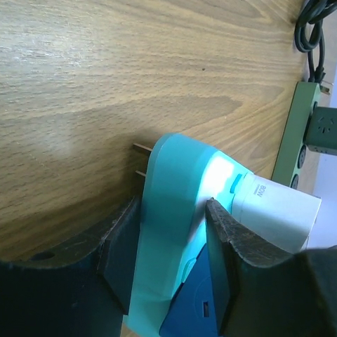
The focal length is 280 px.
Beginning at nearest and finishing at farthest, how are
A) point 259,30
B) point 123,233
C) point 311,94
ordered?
1. point 123,233
2. point 259,30
3. point 311,94

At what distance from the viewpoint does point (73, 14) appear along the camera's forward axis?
0.116m

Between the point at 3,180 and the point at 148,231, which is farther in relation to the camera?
the point at 148,231

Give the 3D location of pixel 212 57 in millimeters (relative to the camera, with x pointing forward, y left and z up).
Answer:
(206, -33, 84)

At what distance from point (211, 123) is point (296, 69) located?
0.247m

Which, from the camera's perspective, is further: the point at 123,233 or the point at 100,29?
the point at 100,29

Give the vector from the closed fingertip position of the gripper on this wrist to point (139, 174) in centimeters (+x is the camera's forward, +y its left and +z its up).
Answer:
(1.9, 2.0, 1.5)

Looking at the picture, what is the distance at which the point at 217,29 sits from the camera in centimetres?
20.4

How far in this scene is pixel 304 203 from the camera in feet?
0.597

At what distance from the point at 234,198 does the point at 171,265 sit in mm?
69

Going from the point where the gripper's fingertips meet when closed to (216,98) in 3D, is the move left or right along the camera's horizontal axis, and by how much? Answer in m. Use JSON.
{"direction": "right", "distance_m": 0.037}

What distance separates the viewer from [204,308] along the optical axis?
0.150 m

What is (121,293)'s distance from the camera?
0.097 metres

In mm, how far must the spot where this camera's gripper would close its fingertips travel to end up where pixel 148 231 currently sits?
21

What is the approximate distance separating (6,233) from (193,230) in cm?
8.4

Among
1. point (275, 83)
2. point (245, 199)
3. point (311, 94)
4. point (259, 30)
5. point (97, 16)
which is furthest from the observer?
point (311, 94)

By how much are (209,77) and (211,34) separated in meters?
0.030

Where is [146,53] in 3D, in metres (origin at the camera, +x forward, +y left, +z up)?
(0.152, 0.012, 0.063)

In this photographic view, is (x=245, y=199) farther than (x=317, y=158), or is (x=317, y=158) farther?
(x=317, y=158)

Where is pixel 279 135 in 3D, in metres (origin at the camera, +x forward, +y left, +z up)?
(0.383, -0.158, 0.047)

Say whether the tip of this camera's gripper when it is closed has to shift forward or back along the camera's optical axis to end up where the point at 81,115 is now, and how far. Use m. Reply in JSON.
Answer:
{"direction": "back", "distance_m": 0.021}

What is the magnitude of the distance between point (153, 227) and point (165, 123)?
6.9cm

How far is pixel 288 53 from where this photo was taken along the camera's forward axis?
13.57 inches

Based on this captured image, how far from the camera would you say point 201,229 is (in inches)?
5.99

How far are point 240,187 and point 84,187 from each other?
10.8cm

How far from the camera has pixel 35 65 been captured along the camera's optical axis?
0.108m

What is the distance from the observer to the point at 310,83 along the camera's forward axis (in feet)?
1.286
